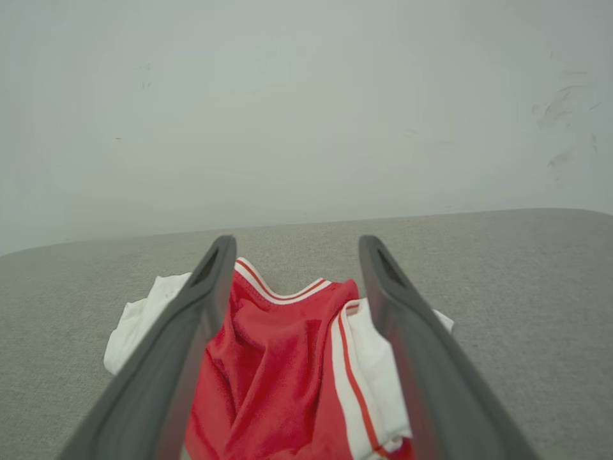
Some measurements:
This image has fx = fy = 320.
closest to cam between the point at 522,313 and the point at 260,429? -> point at 260,429
